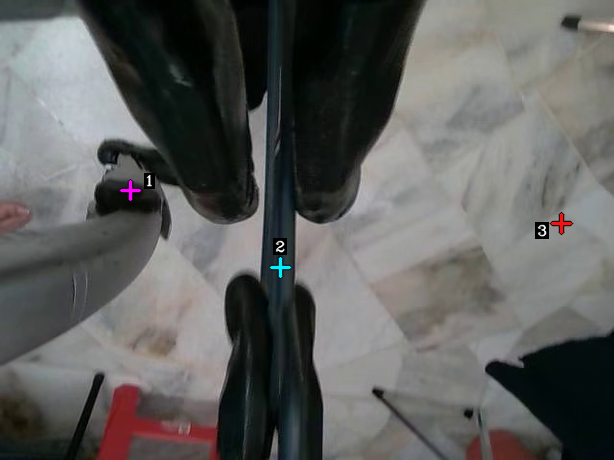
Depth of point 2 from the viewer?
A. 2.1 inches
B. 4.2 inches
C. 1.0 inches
B
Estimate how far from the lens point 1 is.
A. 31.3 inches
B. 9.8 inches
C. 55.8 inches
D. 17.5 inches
D
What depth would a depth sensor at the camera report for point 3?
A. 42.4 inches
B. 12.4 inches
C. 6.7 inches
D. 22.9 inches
A
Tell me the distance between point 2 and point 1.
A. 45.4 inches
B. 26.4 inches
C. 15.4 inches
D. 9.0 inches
C
